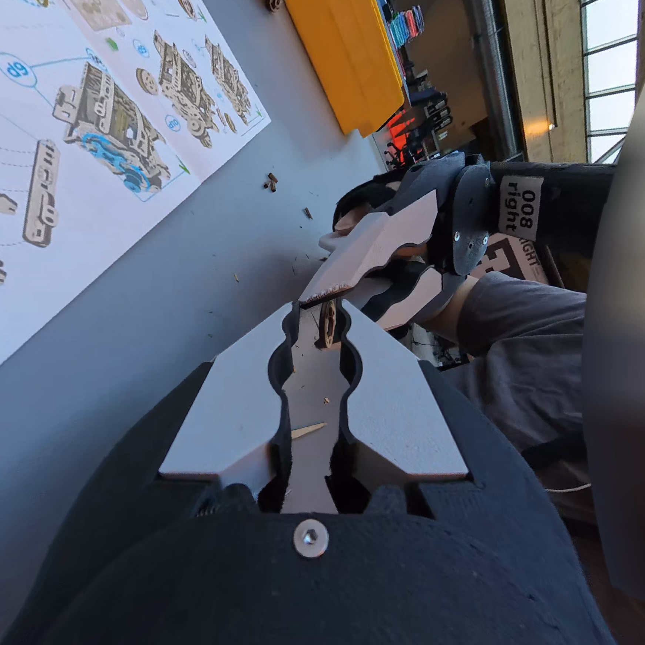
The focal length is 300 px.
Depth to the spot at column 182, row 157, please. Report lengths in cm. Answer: The camera is 16.6 cm from the spot at column 182, row 157.
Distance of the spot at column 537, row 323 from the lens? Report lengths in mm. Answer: 358 mm, roughly.
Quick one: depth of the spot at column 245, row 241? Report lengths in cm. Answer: The camera is 19.7 cm from the spot at column 245, row 241.
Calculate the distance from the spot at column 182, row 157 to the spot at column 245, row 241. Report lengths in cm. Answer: Somewhere around 5.5 cm.
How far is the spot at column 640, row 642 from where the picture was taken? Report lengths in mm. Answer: 177 mm from the camera.
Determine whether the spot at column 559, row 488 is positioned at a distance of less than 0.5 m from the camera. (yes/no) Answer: Yes
